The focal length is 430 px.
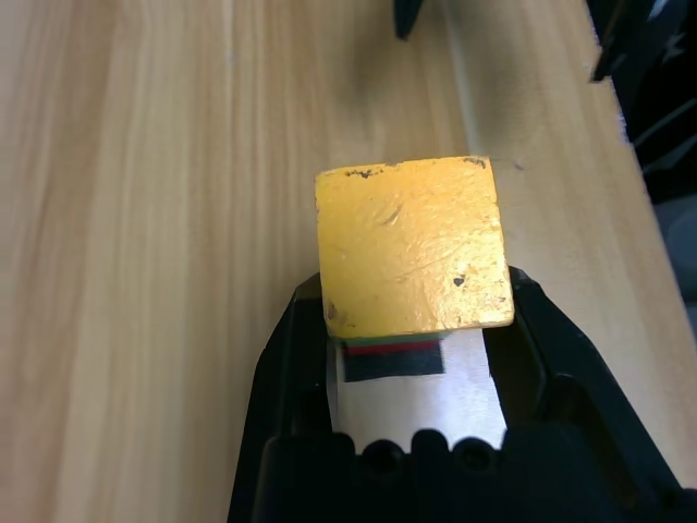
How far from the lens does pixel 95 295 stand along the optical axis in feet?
0.754

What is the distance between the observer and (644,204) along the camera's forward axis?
0.762ft

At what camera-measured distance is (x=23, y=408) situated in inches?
8.40

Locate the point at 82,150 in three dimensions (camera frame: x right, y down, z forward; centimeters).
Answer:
(-16.1, -6.8, 25.7)

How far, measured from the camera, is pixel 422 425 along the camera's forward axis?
0.204 metres

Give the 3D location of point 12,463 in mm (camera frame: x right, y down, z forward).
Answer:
(-163, 97, 206)

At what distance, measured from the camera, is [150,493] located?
20.0 centimetres

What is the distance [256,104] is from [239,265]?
0.340ft

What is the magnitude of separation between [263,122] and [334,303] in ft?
0.635

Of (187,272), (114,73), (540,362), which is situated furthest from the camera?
(114,73)

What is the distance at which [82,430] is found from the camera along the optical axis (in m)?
0.209

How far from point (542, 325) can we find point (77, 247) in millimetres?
244

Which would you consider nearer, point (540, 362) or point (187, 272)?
point (540, 362)

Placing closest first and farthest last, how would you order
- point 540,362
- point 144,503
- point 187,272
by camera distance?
point 540,362
point 144,503
point 187,272

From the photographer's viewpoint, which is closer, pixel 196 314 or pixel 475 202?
pixel 475 202

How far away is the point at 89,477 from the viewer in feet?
0.665

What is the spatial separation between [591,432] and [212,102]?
26.3 centimetres

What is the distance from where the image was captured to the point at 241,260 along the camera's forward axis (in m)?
0.233

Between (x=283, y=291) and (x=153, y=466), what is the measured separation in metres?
0.104

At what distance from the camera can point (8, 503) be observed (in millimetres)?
201

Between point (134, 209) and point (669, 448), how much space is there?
0.299m

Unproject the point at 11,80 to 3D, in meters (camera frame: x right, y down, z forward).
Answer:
(-0.217, -0.118, 0.274)
